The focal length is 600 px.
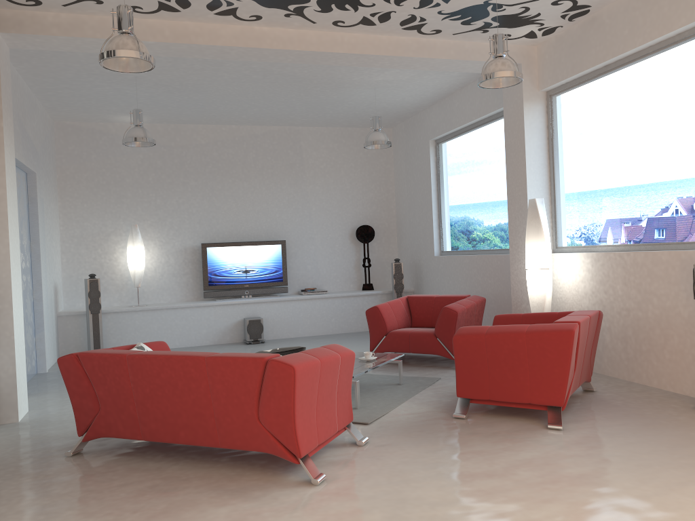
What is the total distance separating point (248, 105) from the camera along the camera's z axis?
8674 mm

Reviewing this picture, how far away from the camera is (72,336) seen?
28.3 feet

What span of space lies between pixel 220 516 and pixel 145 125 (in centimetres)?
774

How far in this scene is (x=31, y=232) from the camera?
741cm

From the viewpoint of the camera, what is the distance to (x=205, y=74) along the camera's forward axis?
7.13 m

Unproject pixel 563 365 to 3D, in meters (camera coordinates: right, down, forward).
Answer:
(1.53, 0.75, 4.27)

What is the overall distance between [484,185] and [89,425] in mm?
5812

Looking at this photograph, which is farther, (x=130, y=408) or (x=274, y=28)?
(x=274, y=28)

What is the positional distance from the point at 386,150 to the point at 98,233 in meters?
5.00

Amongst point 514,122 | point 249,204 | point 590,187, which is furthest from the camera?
point 249,204

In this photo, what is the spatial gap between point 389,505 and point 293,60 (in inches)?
179

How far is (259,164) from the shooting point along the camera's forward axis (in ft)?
33.0

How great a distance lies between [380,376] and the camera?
6.27 meters

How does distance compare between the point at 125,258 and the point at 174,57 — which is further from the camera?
the point at 125,258

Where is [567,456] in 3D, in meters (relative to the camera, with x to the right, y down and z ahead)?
(1.35, 1.20, 3.69)

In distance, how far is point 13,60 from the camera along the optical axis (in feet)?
20.8

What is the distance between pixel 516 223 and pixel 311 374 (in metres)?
4.10

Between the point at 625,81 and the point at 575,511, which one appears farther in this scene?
the point at 625,81

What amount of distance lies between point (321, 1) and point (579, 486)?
426 centimetres

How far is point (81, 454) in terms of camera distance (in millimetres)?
4150

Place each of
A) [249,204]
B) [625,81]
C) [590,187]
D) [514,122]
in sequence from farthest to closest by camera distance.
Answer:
[249,204]
[514,122]
[590,187]
[625,81]

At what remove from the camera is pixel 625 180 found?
5.68 m

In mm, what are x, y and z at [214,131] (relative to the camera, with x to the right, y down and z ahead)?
(-2177, -2100, 9826)
